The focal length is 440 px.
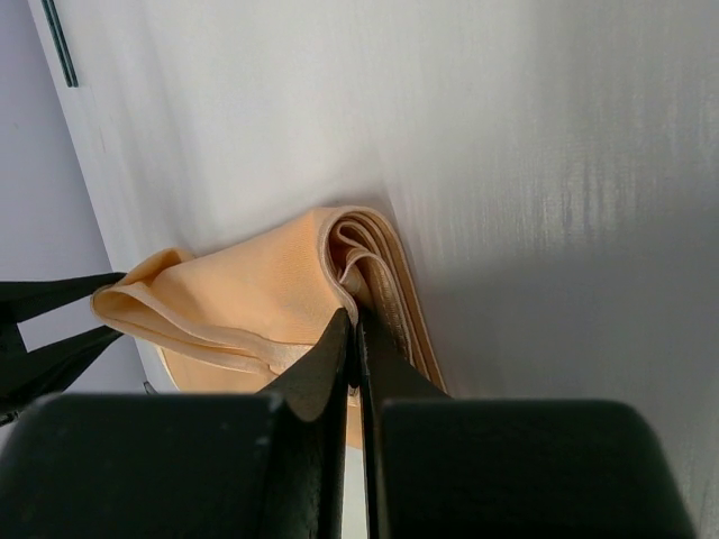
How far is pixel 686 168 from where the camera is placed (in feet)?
0.238

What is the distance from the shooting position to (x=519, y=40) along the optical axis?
0.088 m

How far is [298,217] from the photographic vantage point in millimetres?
164

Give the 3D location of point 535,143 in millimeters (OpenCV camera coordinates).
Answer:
(36, -26, 91)

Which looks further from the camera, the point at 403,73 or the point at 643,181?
the point at 403,73

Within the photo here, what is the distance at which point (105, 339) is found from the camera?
26.7 centimetres

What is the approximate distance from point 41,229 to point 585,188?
0.686 metres

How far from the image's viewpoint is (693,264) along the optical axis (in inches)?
2.96

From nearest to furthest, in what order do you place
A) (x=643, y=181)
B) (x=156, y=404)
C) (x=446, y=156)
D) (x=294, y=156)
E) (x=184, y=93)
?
(x=156, y=404) < (x=643, y=181) < (x=446, y=156) < (x=294, y=156) < (x=184, y=93)

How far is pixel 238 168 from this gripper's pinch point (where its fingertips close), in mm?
100

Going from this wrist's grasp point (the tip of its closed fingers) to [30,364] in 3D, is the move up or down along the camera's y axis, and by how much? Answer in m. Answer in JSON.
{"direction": "down", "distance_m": 0.034}

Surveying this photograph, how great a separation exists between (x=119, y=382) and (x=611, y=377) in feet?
2.360

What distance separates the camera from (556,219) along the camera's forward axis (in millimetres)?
92

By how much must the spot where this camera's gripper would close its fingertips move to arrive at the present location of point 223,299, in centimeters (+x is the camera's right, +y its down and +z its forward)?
(-6.5, -0.3, 6.5)

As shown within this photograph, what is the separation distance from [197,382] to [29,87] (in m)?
0.541

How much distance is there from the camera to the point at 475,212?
10.8 cm

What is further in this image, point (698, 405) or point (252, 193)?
point (252, 193)

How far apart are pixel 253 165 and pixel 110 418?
0.559 ft

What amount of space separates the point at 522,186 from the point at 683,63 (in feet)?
0.114

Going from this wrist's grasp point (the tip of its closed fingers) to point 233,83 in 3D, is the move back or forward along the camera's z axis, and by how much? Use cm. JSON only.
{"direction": "forward", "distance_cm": 3.6}

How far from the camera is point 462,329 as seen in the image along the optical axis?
122 mm

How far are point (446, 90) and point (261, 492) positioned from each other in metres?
0.098

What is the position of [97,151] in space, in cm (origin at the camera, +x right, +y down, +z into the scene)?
(-27.3, -12.2, 45.1)

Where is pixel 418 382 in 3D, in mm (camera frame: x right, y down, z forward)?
(11, 22, 86)

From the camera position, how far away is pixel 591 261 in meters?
0.089

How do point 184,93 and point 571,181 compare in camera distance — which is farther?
point 184,93

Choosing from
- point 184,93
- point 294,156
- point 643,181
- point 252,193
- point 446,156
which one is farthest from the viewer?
point 184,93
